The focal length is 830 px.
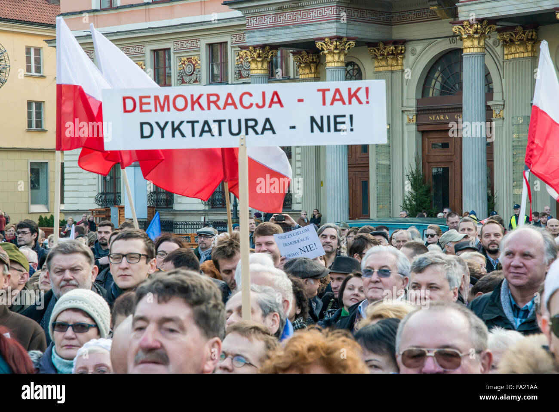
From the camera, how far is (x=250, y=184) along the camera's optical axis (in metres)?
9.81

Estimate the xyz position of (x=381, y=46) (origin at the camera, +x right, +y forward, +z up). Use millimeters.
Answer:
(3441, 28047, 5375)

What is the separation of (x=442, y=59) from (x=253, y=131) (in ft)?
77.8

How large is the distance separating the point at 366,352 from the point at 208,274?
13.5 ft

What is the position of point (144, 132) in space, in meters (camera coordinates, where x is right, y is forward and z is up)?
(-0.84, 5.21, 0.46)

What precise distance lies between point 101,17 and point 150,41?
124 inches

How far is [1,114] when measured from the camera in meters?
42.8

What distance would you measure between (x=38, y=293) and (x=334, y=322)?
8.24 feet

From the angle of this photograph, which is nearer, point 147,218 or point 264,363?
point 264,363

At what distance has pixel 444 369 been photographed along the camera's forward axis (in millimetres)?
3438

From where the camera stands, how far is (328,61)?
2594 cm

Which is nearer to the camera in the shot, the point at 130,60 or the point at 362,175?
the point at 130,60

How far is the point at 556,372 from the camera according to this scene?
293 centimetres

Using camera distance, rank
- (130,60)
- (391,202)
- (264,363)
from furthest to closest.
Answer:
(391,202)
(130,60)
(264,363)

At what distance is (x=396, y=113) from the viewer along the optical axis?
1121 inches

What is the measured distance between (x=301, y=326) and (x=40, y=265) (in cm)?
616

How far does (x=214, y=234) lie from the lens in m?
12.2

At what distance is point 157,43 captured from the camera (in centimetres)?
3466

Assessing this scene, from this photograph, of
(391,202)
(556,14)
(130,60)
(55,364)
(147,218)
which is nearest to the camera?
(55,364)

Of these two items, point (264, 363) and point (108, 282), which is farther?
point (108, 282)

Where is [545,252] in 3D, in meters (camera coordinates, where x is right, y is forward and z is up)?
(1.81, 5.67, -0.31)

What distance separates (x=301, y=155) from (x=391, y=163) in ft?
11.7

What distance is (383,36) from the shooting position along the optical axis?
27703 millimetres
